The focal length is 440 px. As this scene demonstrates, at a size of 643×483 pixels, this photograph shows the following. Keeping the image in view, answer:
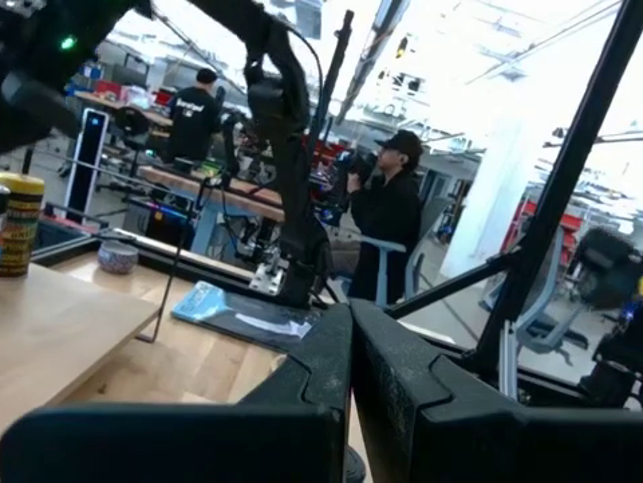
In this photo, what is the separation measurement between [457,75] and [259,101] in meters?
4.423

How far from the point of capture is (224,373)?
1.675 ft

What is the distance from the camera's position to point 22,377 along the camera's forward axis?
0.322 meters

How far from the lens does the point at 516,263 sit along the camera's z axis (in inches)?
30.48

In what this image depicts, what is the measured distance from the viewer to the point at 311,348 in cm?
7.7

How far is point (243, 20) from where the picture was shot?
1.567 ft

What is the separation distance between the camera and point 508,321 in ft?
2.552

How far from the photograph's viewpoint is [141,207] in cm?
244.9

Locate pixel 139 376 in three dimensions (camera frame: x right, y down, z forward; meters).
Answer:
(-0.192, 0.143, 0.449)

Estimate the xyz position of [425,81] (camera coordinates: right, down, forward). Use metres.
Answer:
(1.067, -1.654, 4.532)

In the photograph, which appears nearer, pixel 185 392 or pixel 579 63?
pixel 185 392

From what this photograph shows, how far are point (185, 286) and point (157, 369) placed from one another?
281mm

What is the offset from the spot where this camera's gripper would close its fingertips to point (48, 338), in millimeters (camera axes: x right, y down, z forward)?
(-253, 68, 270)

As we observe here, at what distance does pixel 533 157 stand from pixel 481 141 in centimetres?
63.6

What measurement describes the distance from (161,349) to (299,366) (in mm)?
494

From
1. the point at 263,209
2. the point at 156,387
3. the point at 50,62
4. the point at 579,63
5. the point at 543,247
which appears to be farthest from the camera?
the point at 579,63

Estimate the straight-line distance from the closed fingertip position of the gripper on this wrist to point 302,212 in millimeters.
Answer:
586

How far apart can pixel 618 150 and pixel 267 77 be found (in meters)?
4.499

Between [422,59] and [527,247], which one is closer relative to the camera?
[527,247]

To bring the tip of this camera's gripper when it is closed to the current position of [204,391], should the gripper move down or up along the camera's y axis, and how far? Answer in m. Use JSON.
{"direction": "down", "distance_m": 0.142}

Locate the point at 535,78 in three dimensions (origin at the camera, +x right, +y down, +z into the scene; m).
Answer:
(1.976, -1.508, 4.086)

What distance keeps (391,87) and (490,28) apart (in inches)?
41.07

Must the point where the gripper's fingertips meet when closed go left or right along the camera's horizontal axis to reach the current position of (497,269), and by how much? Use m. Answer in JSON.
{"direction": "right", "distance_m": 0.303}

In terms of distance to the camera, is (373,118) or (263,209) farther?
(373,118)

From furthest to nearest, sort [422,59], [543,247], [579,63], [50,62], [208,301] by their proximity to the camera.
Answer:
[422,59], [579,63], [543,247], [208,301], [50,62]

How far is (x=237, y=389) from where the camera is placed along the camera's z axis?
489 mm

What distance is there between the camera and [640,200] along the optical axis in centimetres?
402.2
